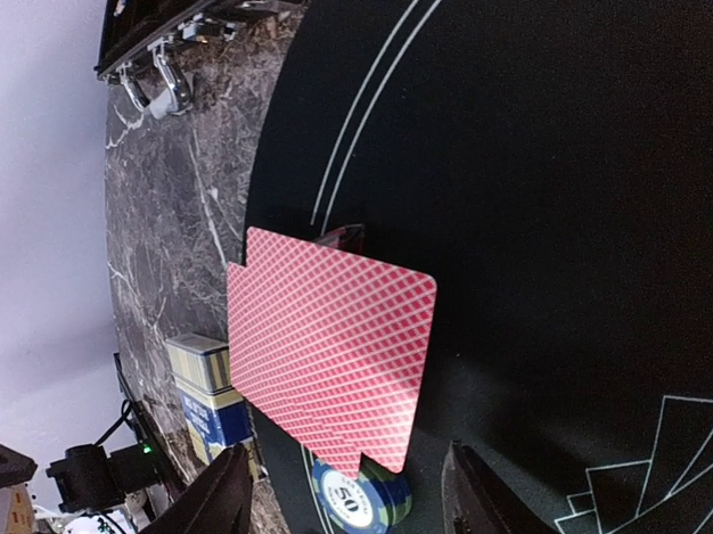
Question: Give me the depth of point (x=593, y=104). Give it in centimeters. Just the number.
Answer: 6.9

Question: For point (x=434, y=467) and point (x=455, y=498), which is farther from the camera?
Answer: point (x=434, y=467)

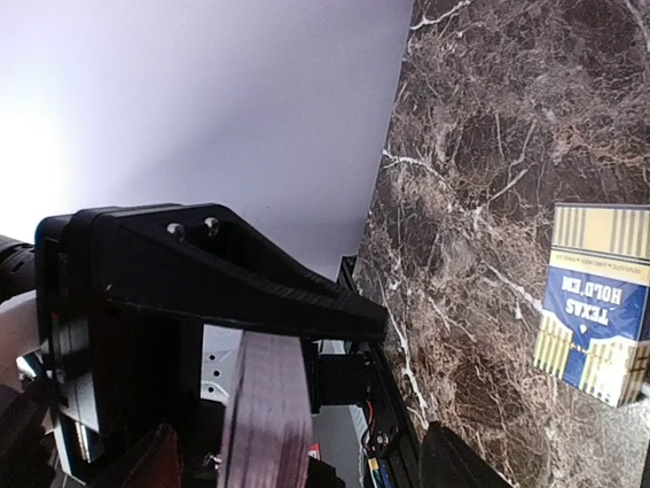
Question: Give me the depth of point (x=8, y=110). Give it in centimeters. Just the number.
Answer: 40.2

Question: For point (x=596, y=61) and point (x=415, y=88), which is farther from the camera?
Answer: point (x=415, y=88)

